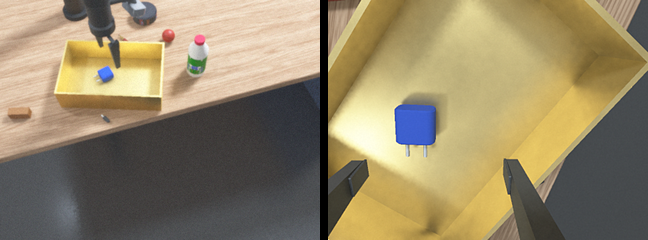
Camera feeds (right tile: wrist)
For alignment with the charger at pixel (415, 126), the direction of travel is left.
